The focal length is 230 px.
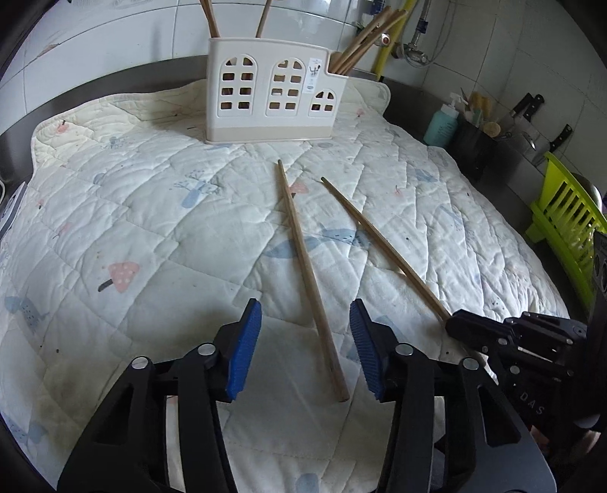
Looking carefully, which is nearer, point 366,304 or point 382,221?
point 366,304

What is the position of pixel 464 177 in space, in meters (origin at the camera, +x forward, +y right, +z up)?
(0.383, 0.323, 0.138)

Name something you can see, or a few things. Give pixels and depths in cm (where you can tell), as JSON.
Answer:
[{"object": "teal bottle", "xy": [440, 125], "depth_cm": 44.2}, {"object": "white utensil holder", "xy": [275, 95], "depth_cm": 24.7}, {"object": "quilted mat", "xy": [133, 212], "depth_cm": 16.6}, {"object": "green dish rack", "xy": [565, 216]}]

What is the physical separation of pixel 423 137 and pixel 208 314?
641 millimetres

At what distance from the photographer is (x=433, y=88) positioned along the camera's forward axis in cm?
49.2

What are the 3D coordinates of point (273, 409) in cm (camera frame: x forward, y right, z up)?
(10.0, -1.7, -8.6)

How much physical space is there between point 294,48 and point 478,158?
1.516 ft

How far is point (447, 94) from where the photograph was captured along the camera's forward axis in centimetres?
46.1

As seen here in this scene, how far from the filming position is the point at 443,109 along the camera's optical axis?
16.76 inches

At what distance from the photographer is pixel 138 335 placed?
0.350ft

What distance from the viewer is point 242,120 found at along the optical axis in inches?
10.17

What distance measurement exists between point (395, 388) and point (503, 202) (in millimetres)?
559

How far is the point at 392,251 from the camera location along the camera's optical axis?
0.620 ft

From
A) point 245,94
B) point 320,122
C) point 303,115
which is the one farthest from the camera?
point 320,122

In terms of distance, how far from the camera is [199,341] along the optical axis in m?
0.117

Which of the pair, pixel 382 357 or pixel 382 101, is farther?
pixel 382 101

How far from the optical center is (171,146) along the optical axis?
24.9 centimetres

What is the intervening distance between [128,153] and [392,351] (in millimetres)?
348
